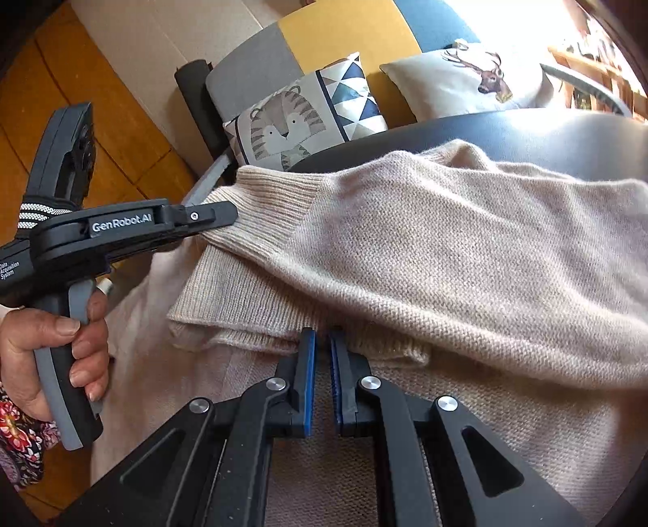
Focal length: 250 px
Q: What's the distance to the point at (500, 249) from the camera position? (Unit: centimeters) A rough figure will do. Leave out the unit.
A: 9
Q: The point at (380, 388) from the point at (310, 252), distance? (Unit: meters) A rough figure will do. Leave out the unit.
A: 0.08
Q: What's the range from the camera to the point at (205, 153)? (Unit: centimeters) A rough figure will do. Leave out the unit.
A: 115
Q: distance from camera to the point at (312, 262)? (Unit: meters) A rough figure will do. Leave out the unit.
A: 0.13
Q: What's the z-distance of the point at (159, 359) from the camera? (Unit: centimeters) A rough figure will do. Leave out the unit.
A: 18
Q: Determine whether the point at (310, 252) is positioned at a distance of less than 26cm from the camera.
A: yes
